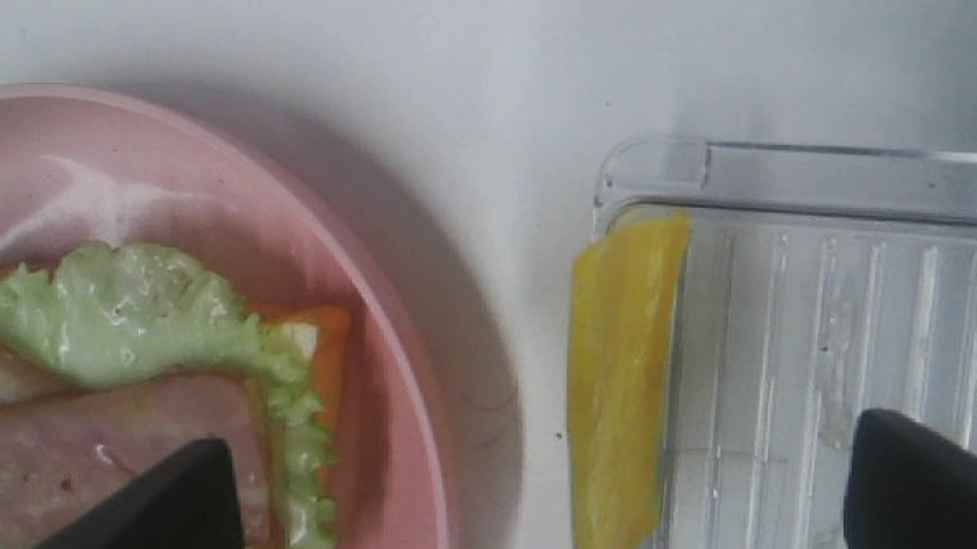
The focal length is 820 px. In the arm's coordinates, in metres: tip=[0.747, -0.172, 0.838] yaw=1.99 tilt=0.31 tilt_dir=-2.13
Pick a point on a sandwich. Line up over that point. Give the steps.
Sandwich: pixel (137, 353)
Going straight down, the gripper lands at: (557, 416)
Error right in the image: about -0.107 m
Error up in the image: about 0.001 m
Image right, in the arm's axes = (cos(yaw), sin(yaw)) = (cos(1.99), sin(1.99)) = (-0.407, 0.913)
Image up, in the arm's axes = (-sin(yaw), cos(yaw)) = (-0.913, -0.407)
Move = error right * image right + error up * image up = -0.107 * (-0.407, 0.913) + 0.001 * (-0.913, -0.407) = (0.043, -0.098) m
New position = tip + move = (0.747, -0.172) + (0.043, -0.098) = (0.790, -0.270) m
Distance to move = sqrt(0.043^2 + (-0.098)^2) = 0.107 m
Lined up before moving (within 0.02 m)? 0.107 >= 0.02, so no
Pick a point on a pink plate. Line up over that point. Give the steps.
Pink plate: pixel (96, 164)
Going straight down, the gripper lands at: (557, 416)
Error right in the image: about -0.130 m
Error up in the image: about 0.047 m
Image right, in the arm's axes = (cos(yaw), sin(yaw)) = (cos(1.99), sin(1.99)) = (-0.407, 0.913)
Image up, in the arm's axes = (-sin(yaw), cos(yaw)) = (-0.913, -0.407)
Move = error right * image right + error up * image up = -0.130 * (-0.407, 0.913) + 0.047 * (-0.913, -0.407) = (0.010, -0.138) m
New position = tip + move = (0.747, -0.172) + (0.010, -0.138) = (0.757, -0.310) m
Distance to move = sqrt(0.010^2 + (-0.138)^2) = 0.138 m
Lined up before moving (within 0.02 m)? 0.138 >= 0.02, so no
